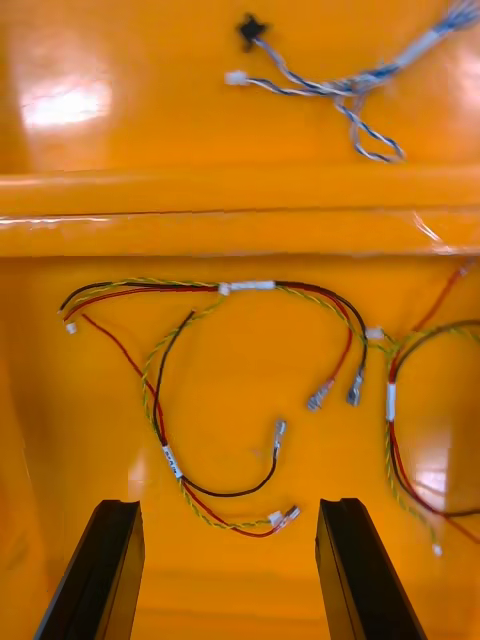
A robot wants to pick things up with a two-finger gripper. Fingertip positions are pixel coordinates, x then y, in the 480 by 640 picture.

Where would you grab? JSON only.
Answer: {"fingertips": [[333, 391], [371, 398]]}

